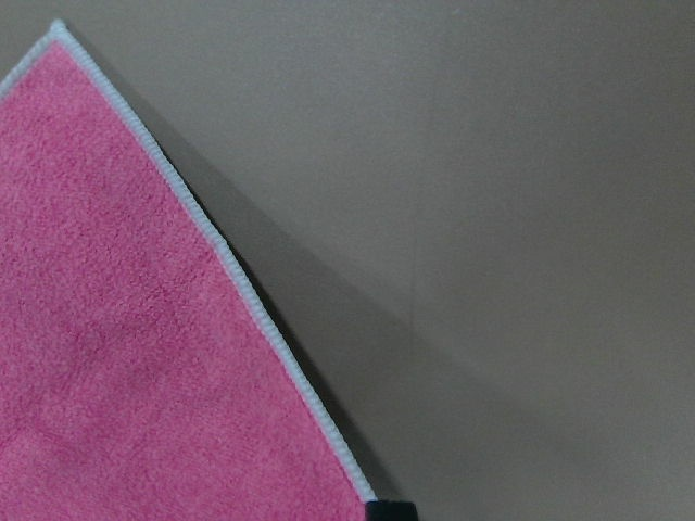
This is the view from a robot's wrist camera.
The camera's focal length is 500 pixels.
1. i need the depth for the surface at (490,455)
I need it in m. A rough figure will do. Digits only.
0.19
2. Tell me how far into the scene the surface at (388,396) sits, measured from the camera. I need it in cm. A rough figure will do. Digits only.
20
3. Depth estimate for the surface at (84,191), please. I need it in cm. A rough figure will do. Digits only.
21
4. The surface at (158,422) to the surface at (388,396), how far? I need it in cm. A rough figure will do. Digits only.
9
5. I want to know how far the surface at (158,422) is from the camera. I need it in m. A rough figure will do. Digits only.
0.20
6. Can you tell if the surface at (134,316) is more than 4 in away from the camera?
Yes
